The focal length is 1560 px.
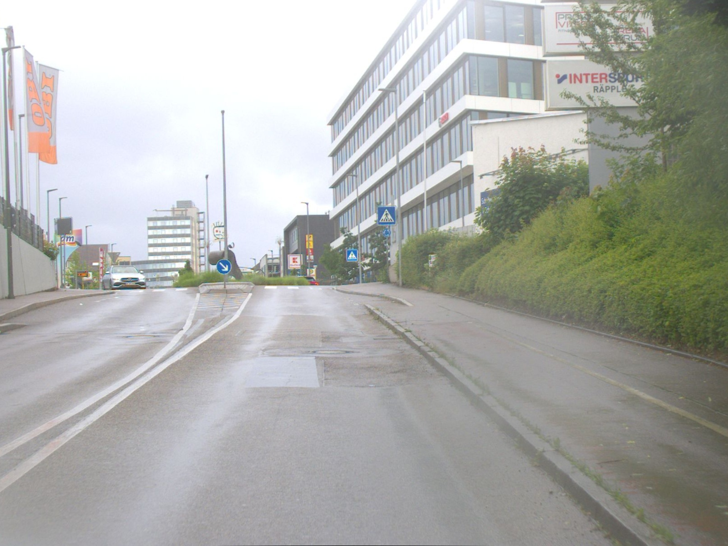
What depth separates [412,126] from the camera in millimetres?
63819

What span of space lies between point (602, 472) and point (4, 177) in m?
47.3

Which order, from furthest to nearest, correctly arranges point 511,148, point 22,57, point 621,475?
point 22,57 → point 511,148 → point 621,475

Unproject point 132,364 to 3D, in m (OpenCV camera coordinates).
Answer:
(-3.09, 1.21, 20.81)

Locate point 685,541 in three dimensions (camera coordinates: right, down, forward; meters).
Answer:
(1.52, 1.26, 7.40)

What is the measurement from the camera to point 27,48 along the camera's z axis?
6249 centimetres

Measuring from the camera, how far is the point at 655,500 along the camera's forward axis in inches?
342

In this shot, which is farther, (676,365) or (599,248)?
(599,248)

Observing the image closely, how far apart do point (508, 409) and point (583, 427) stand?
195 cm

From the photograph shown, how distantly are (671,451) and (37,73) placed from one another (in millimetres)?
59026

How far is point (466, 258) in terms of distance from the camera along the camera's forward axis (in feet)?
170

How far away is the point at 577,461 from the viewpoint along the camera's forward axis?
34.2ft

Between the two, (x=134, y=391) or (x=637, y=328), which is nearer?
(x=134, y=391)

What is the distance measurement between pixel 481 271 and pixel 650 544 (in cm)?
3756

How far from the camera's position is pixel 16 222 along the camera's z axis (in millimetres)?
50625

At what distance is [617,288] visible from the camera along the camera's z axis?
2425cm

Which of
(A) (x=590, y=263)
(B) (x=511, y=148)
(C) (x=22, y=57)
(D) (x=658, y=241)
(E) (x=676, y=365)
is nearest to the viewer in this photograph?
(E) (x=676, y=365)

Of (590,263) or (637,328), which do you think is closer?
(637,328)

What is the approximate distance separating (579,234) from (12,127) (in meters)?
31.1

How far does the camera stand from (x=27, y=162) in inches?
2437

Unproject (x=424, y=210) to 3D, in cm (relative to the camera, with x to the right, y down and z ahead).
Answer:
(247, -255, 6394)

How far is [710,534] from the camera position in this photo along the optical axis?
756 centimetres

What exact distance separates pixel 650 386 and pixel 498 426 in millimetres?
2087
